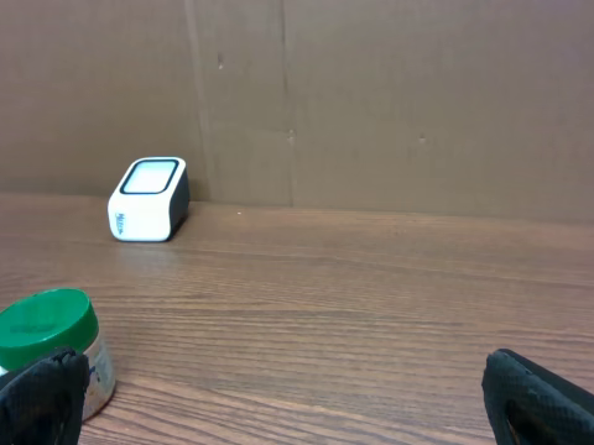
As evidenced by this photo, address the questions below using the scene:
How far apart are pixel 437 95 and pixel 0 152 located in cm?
82.7

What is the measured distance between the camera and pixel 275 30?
1.814 ft

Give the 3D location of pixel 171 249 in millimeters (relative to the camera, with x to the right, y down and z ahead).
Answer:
(-171, 36, 546)

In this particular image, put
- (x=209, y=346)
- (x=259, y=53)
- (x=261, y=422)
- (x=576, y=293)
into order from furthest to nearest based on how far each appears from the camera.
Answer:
(x=259, y=53) → (x=576, y=293) → (x=209, y=346) → (x=261, y=422)

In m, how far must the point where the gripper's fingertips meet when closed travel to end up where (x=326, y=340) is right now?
0.288

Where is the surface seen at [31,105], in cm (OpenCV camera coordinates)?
(-48.5, -21.4, 72.1)

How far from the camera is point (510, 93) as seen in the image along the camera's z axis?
0.517 meters

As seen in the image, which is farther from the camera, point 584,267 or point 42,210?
point 42,210

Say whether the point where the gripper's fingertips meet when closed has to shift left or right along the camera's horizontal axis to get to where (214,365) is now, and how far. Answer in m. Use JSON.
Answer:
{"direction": "left", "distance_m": 0.070}

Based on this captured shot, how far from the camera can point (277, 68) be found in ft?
1.884

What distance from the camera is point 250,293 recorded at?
444mm

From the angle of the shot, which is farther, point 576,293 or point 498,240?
point 498,240

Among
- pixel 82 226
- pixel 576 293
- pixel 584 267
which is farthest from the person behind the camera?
pixel 82 226

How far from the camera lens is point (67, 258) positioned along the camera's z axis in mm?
533

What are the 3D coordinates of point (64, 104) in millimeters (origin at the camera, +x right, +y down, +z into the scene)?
(-409, -208, 698)

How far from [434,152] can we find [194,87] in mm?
374

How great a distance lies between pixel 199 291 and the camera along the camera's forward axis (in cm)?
45.1

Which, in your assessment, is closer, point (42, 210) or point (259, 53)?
point (259, 53)

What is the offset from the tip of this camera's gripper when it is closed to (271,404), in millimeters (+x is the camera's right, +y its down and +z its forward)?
(-19, 107, 214)

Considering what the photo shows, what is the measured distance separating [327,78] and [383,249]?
0.251 m

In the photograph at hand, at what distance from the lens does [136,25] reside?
59.8cm

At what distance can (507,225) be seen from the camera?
0.568 meters

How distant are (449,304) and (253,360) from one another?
208 mm

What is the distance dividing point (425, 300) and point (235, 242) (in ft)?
0.859

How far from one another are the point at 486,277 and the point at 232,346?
29.2cm

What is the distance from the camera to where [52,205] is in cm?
71.3

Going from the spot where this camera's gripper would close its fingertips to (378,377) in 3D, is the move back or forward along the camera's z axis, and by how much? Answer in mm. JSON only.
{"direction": "forward", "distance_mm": 235}
